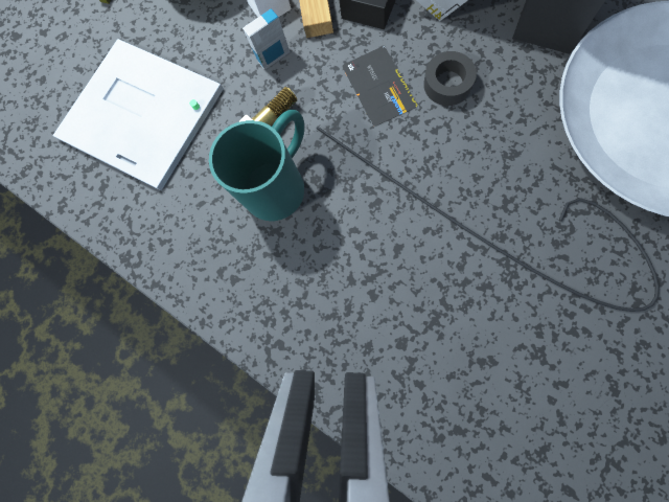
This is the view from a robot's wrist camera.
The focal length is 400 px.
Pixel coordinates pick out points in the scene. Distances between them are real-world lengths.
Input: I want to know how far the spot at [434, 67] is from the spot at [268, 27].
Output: 17.9 centimetres.
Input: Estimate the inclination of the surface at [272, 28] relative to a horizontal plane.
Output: 89°.
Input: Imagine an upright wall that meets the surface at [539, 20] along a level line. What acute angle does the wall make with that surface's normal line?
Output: 90°.
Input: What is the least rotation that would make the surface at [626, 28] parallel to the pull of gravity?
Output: 63°.
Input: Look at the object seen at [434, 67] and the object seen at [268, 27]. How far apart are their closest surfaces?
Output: 15.8 centimetres.
